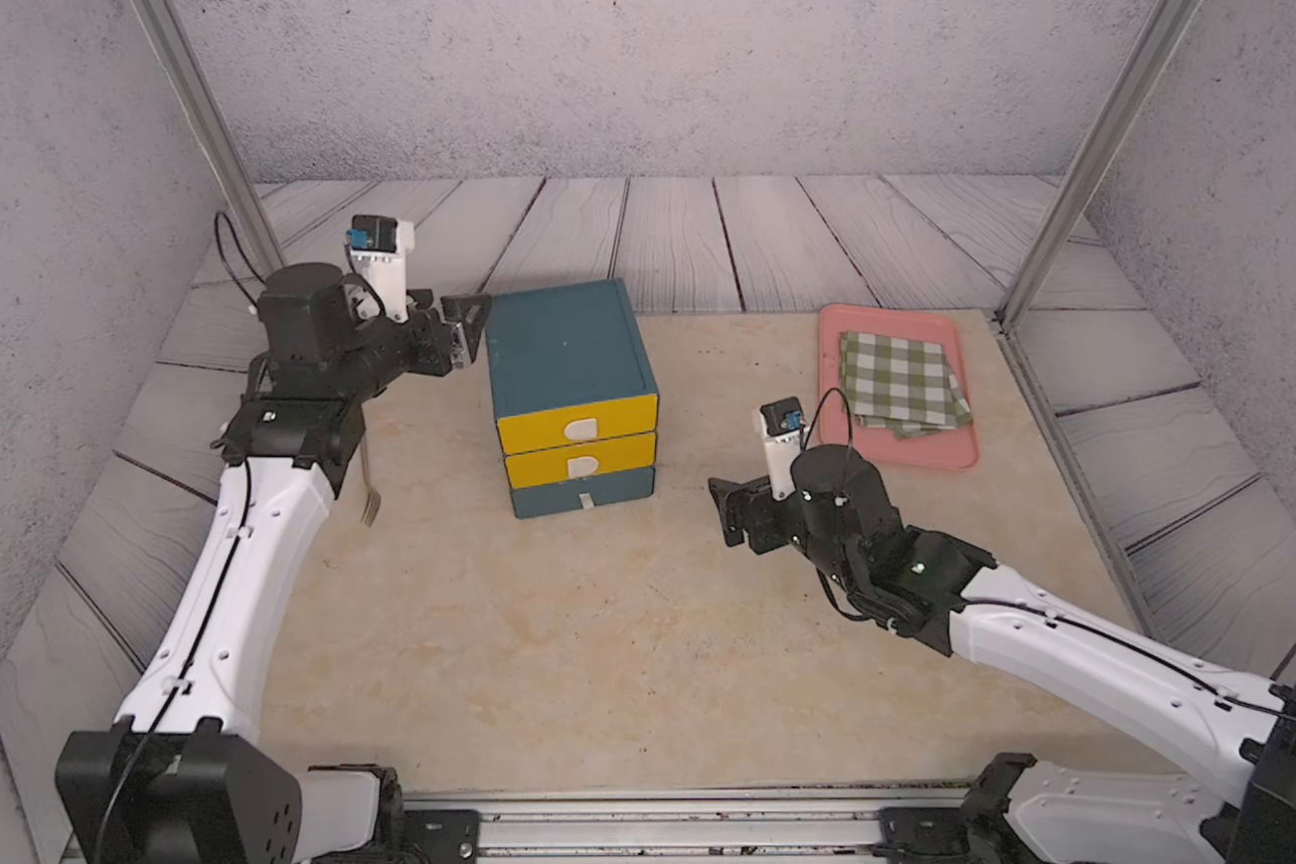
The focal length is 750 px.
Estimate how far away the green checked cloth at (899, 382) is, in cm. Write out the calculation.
Actual size ~ 17.7 cm
Endpoints: (840, 382), (958, 382)
Size in the image = 958 - 840 = 118 px
Depth = focal length * actual size / size in the image = 750 * 17.7 / 118 = 112.5 cm
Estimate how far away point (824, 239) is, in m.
1.165
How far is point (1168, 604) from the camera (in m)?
0.931
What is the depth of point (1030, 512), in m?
1.007
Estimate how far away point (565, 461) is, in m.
0.901
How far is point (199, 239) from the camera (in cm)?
99.6
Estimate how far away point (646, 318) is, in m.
1.249
